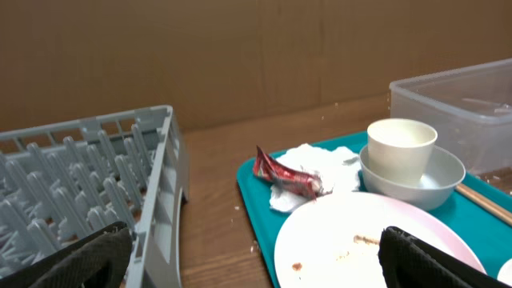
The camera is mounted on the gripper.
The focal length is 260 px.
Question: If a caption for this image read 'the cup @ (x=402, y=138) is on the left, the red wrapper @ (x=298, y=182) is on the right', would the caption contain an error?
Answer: Yes.

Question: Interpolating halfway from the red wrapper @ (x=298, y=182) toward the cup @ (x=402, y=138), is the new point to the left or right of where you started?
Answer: Right.

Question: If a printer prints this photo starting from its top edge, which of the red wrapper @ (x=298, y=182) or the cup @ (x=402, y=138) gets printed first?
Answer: The cup.

